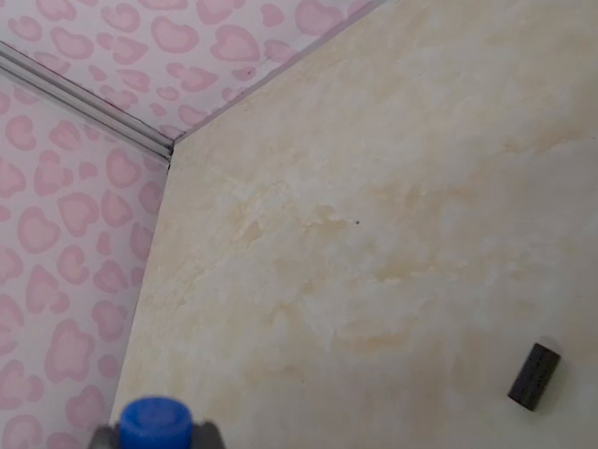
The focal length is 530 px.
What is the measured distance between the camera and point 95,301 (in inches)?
32.84

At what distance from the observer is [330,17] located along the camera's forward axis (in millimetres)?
683

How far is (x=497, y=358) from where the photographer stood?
390 mm

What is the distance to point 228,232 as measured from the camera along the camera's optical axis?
671mm

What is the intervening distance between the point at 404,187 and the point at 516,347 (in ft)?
0.501

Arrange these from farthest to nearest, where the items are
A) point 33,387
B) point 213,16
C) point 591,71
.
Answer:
1. point 33,387
2. point 213,16
3. point 591,71

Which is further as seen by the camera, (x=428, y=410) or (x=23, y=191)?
(x=23, y=191)

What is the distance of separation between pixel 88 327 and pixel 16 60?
43.4 centimetres

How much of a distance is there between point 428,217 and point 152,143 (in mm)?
613

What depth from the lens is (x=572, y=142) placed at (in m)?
0.405

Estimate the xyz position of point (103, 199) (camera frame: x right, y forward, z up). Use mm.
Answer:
(-343, 876, 39)

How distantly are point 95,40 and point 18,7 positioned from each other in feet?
0.415

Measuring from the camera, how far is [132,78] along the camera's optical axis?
816 mm

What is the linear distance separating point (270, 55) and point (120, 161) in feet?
1.136

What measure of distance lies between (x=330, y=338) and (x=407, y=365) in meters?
0.078

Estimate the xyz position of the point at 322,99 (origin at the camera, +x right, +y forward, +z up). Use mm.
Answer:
(22, 626, 136)

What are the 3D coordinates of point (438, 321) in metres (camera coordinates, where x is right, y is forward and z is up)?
(0.090, 0.428, -0.061)

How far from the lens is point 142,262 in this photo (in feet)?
2.980

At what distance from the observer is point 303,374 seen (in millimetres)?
500

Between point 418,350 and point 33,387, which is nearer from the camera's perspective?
point 418,350

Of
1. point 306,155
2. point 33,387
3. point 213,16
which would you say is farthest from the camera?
point 33,387

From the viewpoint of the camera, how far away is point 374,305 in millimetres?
471

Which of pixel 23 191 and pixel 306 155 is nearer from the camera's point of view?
pixel 306 155
